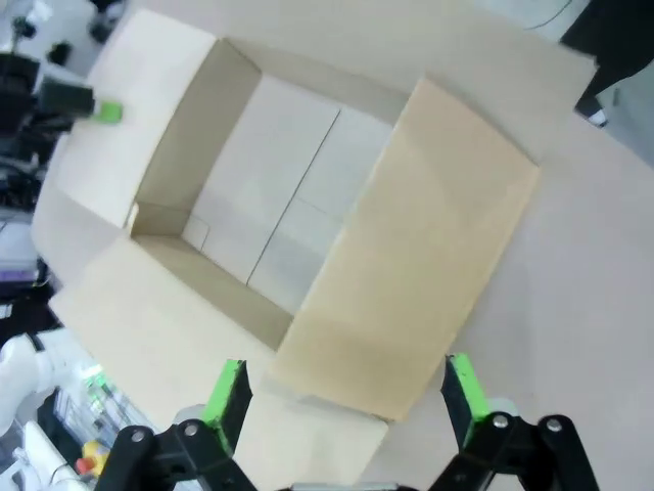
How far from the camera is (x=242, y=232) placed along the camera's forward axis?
1.443 ft

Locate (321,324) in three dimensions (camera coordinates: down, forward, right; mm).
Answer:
(48, 262, 0)

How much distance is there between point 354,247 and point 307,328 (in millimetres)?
67

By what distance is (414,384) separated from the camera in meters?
0.293

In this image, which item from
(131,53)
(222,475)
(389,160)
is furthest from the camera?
(131,53)

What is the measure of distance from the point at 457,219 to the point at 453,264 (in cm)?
3.4

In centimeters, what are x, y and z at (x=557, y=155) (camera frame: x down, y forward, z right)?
(-10.1, 30.9, 23.5)

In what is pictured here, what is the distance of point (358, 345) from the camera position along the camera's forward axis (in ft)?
0.895

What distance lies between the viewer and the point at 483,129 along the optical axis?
246 mm

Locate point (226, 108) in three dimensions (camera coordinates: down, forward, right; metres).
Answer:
(-0.174, 0.405, -0.111)

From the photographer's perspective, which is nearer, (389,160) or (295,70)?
(389,160)

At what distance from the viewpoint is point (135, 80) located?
347 millimetres

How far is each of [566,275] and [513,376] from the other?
0.115m

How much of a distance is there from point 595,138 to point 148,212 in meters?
0.491

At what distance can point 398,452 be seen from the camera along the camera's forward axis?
390 millimetres

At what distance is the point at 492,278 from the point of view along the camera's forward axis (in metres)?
0.344

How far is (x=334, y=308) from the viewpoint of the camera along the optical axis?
261 millimetres

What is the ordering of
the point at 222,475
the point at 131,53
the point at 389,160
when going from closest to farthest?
the point at 222,475, the point at 389,160, the point at 131,53

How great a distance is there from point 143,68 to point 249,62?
0.123m

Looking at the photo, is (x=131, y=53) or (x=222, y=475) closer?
(x=222, y=475)

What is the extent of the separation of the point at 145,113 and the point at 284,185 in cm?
17.7

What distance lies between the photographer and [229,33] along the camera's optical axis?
317 mm
